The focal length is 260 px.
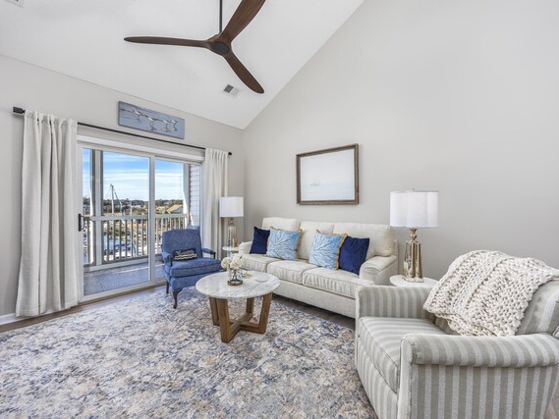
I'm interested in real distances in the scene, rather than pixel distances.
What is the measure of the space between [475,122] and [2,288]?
5168mm

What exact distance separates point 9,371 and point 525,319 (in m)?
3.21

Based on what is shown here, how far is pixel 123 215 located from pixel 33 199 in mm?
1114

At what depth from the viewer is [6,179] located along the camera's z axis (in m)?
2.56

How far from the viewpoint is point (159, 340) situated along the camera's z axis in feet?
7.45

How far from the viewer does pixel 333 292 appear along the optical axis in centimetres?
275

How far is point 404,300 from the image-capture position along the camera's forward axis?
179 centimetres

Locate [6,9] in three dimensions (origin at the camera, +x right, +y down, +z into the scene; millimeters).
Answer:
(-2492, -1827, 2284)

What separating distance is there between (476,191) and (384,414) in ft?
7.98

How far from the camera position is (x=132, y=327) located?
8.21 ft

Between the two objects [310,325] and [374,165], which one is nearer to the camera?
[310,325]

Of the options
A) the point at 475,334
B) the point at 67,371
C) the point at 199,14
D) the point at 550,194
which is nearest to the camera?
the point at 475,334

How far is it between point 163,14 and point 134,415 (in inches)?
142

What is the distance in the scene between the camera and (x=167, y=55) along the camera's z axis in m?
3.23

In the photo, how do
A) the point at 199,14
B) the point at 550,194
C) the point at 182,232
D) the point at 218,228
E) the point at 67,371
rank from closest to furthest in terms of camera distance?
the point at 67,371, the point at 550,194, the point at 199,14, the point at 182,232, the point at 218,228

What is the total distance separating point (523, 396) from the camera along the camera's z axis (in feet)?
3.61

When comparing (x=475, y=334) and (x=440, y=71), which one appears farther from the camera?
(x=440, y=71)

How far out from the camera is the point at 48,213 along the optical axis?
274 centimetres

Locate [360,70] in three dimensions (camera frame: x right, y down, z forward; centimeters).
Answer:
(109, -190, 353)

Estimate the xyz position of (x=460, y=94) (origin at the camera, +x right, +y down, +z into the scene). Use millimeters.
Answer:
(1934, -1233, 2817)

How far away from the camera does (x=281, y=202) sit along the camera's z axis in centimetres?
445

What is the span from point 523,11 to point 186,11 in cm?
339
